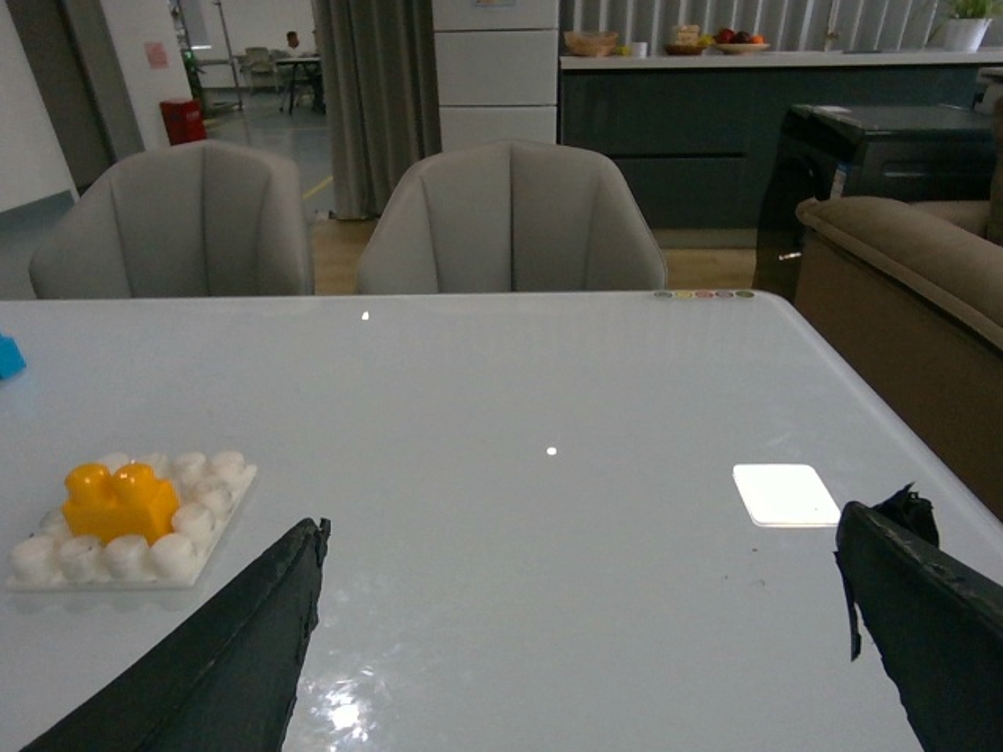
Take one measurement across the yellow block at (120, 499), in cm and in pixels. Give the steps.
Physical size ~ 4.8 cm
Opposite edges: (120, 469), (120, 535)
Size in pixels = 535 - 469 = 66 px
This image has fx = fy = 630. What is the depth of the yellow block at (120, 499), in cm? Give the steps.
Distance from the camera = focal length * physical size / size in pixels = 630 * 4.8 / 66 = 45.8 cm
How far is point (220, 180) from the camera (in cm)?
98.4
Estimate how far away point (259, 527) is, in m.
0.479
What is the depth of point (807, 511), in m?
0.487
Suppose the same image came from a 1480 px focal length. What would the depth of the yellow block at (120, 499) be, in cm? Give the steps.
Distance from the camera = focal length * physical size / size in pixels = 1480 * 4.8 / 66 = 107.6 cm
